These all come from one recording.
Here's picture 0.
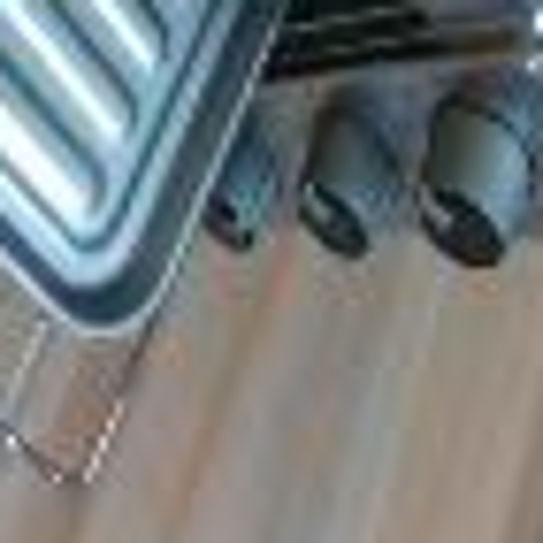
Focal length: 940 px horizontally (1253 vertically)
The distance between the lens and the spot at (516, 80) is 28 centimetres.
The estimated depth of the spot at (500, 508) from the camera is 59 centimetres.
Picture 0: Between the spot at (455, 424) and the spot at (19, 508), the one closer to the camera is the spot at (19, 508).
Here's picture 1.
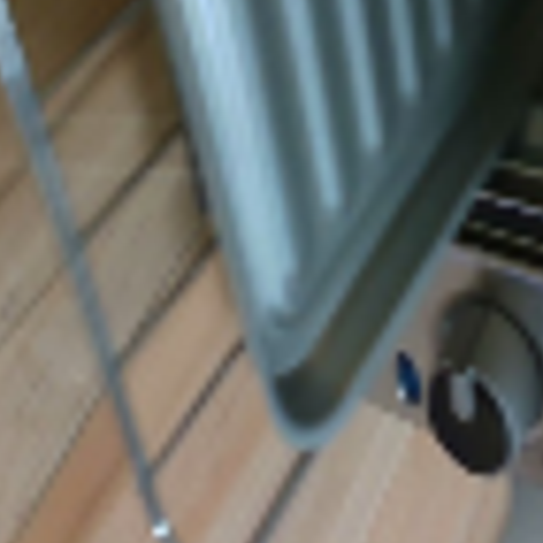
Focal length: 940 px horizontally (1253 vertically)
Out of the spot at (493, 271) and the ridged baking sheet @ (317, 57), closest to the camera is the ridged baking sheet @ (317, 57).
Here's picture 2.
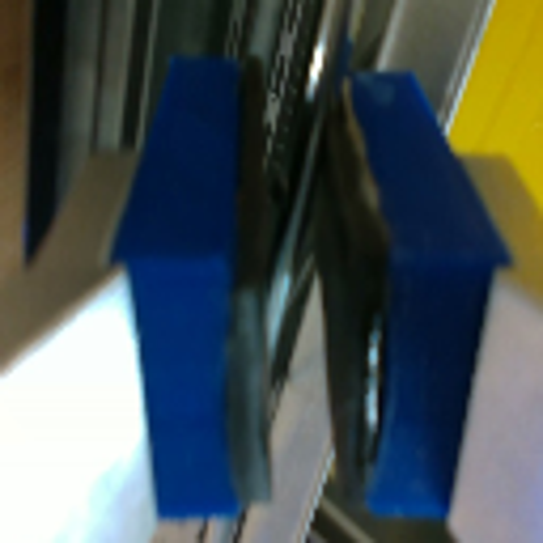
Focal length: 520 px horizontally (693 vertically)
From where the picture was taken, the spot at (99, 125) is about 19 centimetres away.
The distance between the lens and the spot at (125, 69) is 18 centimetres.
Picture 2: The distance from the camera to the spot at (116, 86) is 18 centimetres.
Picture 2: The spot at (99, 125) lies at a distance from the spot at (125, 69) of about 2 centimetres.
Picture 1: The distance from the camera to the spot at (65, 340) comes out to 32 centimetres.
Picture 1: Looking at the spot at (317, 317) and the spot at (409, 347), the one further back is the spot at (409, 347).
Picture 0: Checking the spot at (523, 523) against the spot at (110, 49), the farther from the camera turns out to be the spot at (523, 523).
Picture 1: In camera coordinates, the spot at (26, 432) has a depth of 31 centimetres.
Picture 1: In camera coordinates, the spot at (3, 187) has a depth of 29 centimetres.
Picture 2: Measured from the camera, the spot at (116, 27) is 17 centimetres away.
